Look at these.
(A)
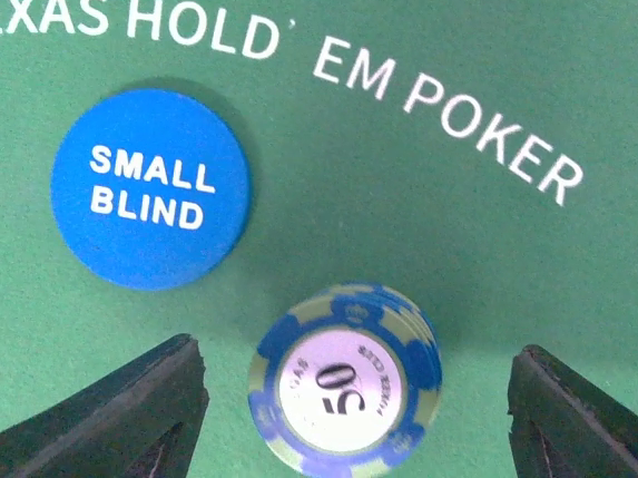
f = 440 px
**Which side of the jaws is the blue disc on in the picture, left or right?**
left

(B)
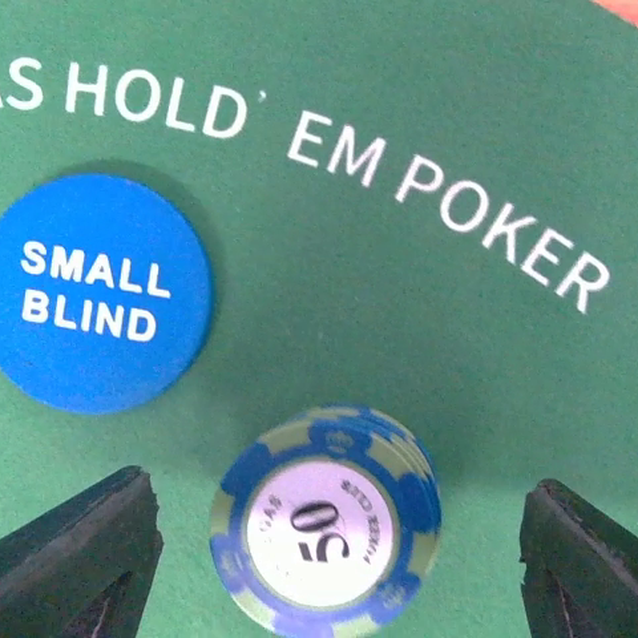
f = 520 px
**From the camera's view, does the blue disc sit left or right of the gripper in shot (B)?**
left

